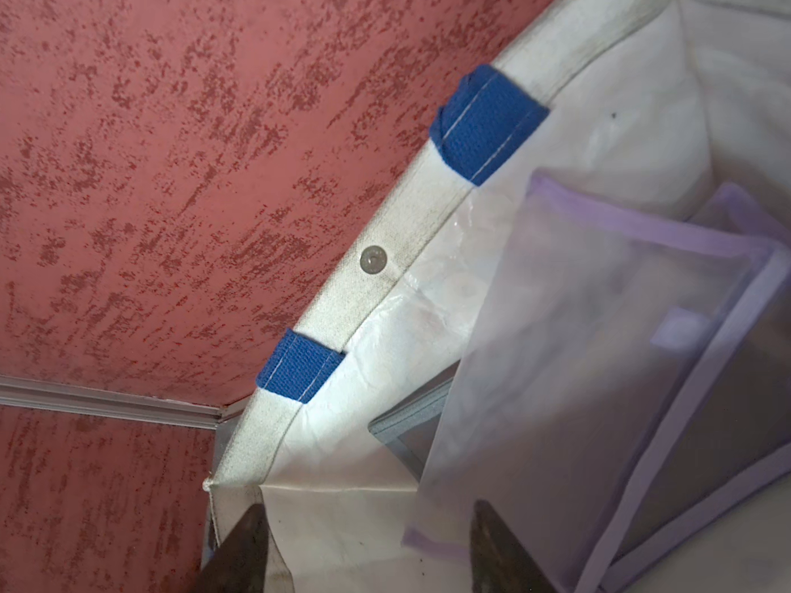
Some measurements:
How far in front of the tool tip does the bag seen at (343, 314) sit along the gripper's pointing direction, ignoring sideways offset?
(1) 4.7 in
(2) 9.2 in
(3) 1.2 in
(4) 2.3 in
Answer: (1) 4.7 in
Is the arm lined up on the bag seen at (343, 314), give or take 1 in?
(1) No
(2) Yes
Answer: (2) Yes
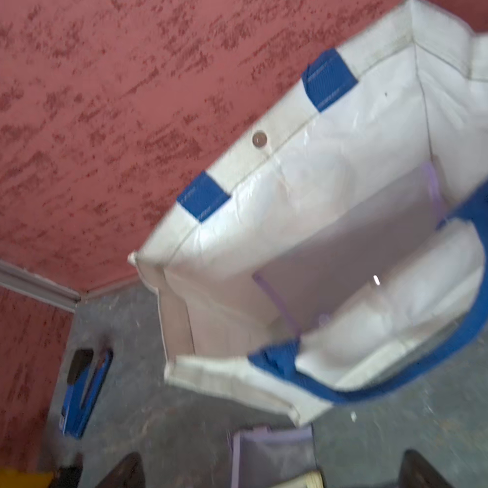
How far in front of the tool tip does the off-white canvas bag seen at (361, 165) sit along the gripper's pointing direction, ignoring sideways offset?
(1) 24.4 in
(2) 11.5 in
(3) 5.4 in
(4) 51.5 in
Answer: (2) 11.5 in
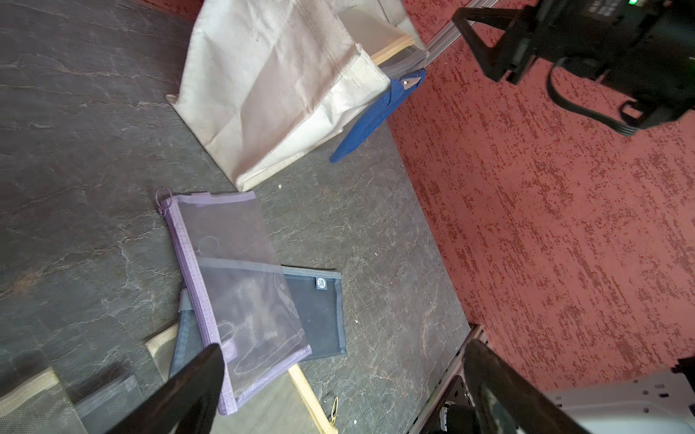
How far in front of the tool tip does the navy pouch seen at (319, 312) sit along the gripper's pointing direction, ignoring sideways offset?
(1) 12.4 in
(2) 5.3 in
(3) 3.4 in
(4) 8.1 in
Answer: (4) 8.1 in
